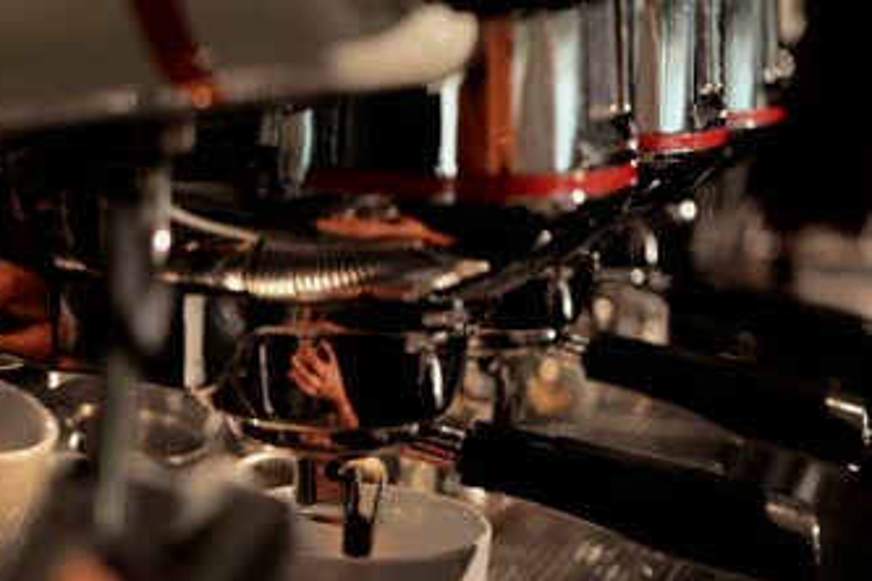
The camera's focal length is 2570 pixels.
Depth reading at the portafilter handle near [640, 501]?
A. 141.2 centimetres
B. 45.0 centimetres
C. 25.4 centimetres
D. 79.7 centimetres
D.
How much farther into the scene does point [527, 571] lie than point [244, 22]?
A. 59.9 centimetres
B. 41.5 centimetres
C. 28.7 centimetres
B.
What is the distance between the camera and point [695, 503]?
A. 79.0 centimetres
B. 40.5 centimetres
A.
